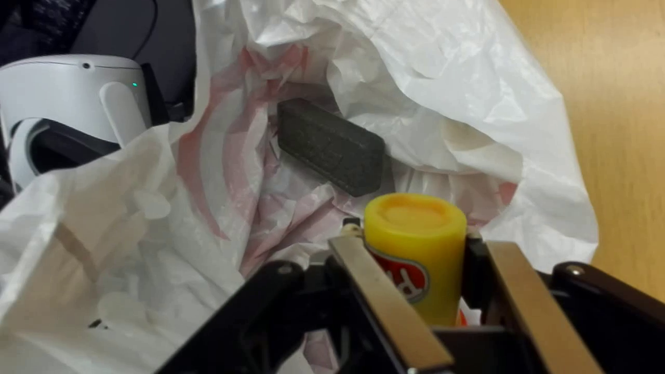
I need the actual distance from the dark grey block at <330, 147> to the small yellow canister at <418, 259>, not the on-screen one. around 0.211 metres
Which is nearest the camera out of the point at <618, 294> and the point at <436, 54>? the point at <618, 294>
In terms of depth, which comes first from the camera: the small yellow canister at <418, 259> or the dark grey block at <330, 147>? the small yellow canister
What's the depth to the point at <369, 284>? around 0.102 metres
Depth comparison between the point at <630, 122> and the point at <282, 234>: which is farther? the point at <282, 234>
